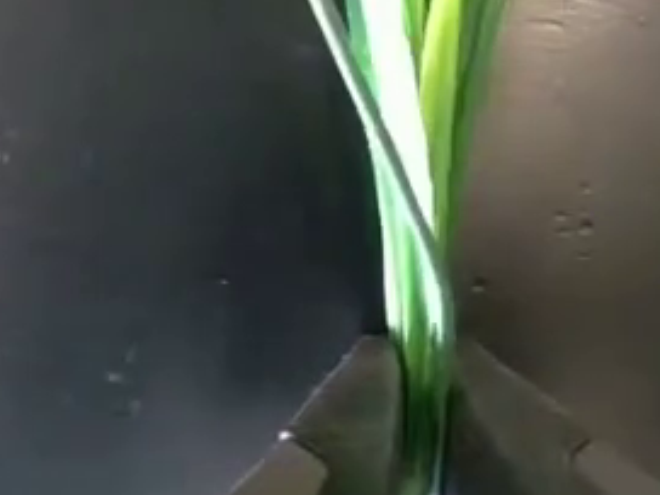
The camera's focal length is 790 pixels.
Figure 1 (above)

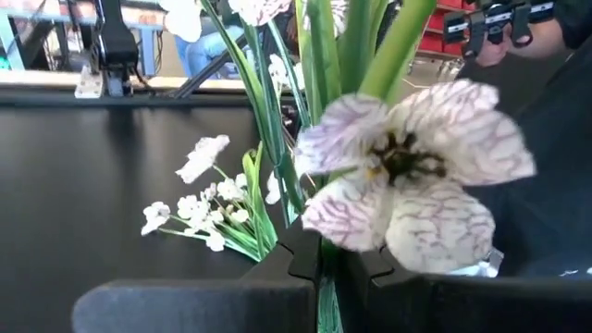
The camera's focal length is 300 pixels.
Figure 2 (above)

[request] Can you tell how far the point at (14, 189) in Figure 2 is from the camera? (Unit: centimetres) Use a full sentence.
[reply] From the lens, the point at (14, 189) in Figure 2 is about 44.5 centimetres away.
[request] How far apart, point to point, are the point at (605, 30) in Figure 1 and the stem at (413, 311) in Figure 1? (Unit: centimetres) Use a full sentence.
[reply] The stem at (413, 311) in Figure 1 lies at a distance from the point at (605, 30) in Figure 1 of about 4.1 centimetres.
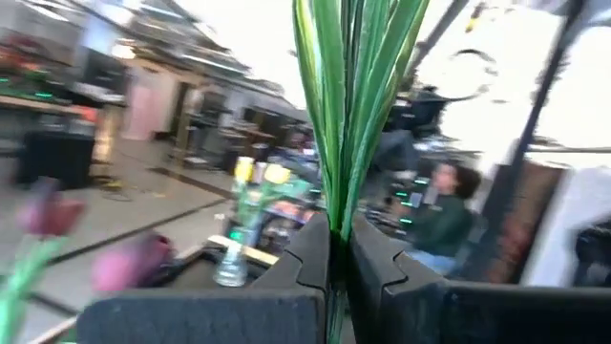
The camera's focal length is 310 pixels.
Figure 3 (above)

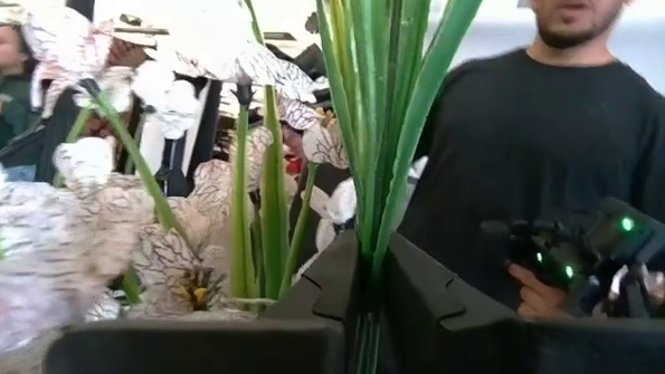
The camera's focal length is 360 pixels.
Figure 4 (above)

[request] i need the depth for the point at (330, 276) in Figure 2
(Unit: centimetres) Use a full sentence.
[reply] In camera coordinates, the point at (330, 276) in Figure 2 has a depth of 8.9 centimetres.
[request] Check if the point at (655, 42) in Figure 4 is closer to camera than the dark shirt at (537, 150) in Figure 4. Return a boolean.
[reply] False
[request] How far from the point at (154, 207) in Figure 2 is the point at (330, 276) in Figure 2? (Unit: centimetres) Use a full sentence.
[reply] Measured in 3D, the distance from the point at (330, 276) in Figure 2 to the point at (154, 207) in Figure 2 is 43.6 centimetres.
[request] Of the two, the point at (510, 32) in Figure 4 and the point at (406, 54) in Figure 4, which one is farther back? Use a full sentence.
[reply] When the point at (510, 32) in Figure 4 and the point at (406, 54) in Figure 4 are compared by camera distance, the farther is the point at (510, 32) in Figure 4.
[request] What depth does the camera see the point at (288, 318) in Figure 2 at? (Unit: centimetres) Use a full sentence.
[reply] The distance between the lens and the point at (288, 318) in Figure 2 is 3.6 centimetres.
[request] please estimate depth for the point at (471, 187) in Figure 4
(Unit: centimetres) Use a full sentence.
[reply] The depth of the point at (471, 187) in Figure 4 is 66.1 centimetres.
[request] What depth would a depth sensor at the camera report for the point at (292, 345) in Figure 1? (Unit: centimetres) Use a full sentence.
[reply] The range from the camera to the point at (292, 345) in Figure 1 is 10.0 centimetres.
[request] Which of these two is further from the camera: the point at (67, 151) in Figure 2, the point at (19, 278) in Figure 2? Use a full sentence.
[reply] Between the point at (19, 278) in Figure 2 and the point at (67, 151) in Figure 2, the one that lies farther from the camera is the point at (67, 151) in Figure 2.
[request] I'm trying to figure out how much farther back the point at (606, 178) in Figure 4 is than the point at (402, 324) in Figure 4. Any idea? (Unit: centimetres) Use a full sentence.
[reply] Compared with the point at (402, 324) in Figure 4, the point at (606, 178) in Figure 4 is farther from the lens by 50.8 centimetres.
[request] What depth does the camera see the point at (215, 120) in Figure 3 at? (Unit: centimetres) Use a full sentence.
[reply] In camera coordinates, the point at (215, 120) in Figure 3 has a depth of 543.0 centimetres.
